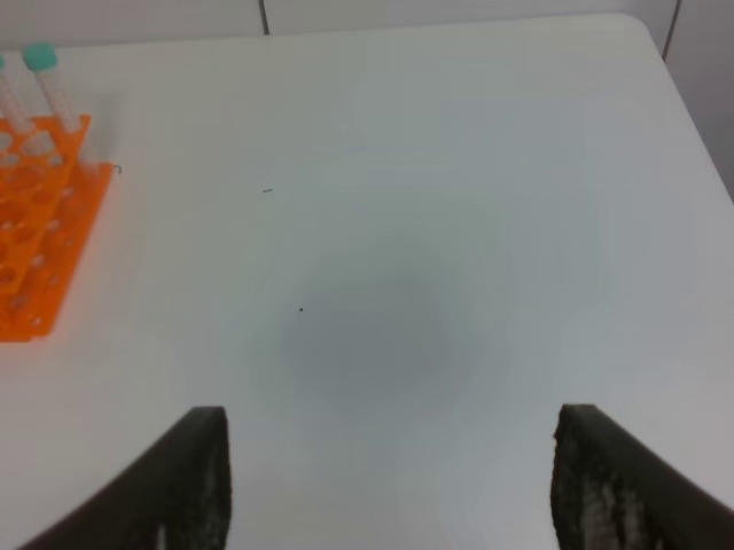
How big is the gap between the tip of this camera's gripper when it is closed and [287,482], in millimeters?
277

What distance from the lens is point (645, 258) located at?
1.552 feet

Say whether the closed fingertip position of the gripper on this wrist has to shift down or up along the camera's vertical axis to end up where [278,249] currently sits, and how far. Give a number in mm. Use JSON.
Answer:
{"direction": "up", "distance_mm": 52}

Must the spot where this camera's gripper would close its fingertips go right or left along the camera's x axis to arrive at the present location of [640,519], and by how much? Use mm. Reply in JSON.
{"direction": "right", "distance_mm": 30}

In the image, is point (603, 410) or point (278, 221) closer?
point (603, 410)

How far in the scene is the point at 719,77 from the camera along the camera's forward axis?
703 mm

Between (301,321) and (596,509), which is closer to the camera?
(596,509)

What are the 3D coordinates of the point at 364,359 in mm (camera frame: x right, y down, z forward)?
(-1, 50, 430)

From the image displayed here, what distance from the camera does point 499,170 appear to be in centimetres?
53.9

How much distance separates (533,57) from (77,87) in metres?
0.417

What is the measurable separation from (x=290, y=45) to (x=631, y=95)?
12.40 inches

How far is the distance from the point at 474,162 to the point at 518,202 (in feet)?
0.180

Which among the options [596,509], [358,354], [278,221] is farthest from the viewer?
[278,221]

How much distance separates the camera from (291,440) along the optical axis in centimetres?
39.7

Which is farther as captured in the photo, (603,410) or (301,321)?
(301,321)

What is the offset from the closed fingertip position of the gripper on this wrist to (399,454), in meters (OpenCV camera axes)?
(0.015, 0.067, 0.268)

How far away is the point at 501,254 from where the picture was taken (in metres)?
0.481

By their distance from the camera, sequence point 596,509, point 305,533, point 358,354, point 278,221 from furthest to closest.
point 278,221, point 358,354, point 305,533, point 596,509

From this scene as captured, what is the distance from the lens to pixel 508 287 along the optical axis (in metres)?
0.463

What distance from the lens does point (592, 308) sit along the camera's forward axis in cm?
44.8

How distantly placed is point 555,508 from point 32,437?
0.369m

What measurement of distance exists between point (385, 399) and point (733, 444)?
193mm

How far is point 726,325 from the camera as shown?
0.434 meters

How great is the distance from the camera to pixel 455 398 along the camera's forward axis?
40.9 cm

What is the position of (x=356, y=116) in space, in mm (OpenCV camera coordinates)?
(-8, -139, 592)

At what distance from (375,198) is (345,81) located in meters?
0.156

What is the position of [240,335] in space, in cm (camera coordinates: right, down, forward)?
(-8.1, 3.6, 44.7)
